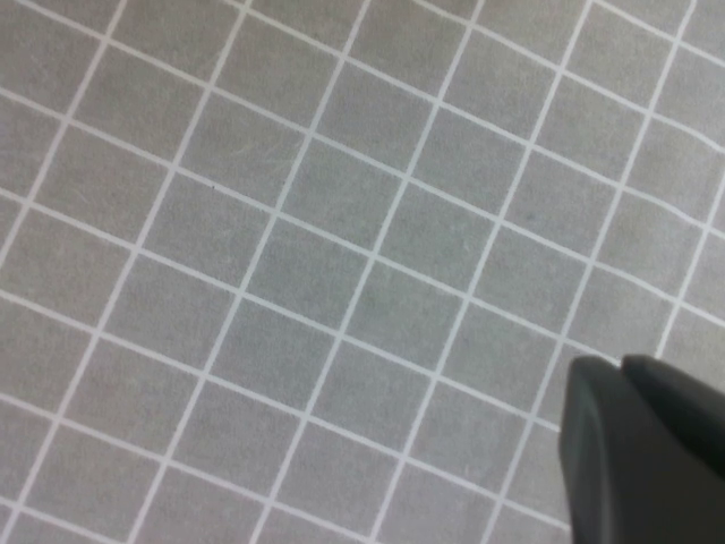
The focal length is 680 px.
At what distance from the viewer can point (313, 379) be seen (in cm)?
30.7

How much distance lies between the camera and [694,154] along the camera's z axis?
340 millimetres

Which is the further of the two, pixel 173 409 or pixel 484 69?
pixel 484 69

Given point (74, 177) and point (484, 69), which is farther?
point (484, 69)

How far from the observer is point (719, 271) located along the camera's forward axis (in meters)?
0.339

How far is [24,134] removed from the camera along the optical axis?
29.4 centimetres

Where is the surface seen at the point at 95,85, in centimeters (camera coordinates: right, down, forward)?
(-11.2, -8.5, 30.0)

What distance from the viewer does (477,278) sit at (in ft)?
1.051

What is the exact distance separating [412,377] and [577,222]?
0.109 metres

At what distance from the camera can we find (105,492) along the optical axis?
0.292m

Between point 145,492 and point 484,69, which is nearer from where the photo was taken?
point 145,492

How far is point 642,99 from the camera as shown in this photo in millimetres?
338

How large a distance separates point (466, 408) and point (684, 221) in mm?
143

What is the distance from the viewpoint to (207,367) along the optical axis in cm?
30.0

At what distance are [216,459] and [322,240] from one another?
0.107 metres

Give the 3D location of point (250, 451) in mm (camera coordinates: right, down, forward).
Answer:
(-45, 76, 301)

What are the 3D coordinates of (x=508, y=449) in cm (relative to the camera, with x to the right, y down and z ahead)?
(7.2, 7.9, 31.8)

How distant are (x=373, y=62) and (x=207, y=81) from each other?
7.6 centimetres

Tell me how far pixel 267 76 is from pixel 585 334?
191mm

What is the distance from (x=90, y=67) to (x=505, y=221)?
0.200m

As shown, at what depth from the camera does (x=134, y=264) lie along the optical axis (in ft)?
0.978
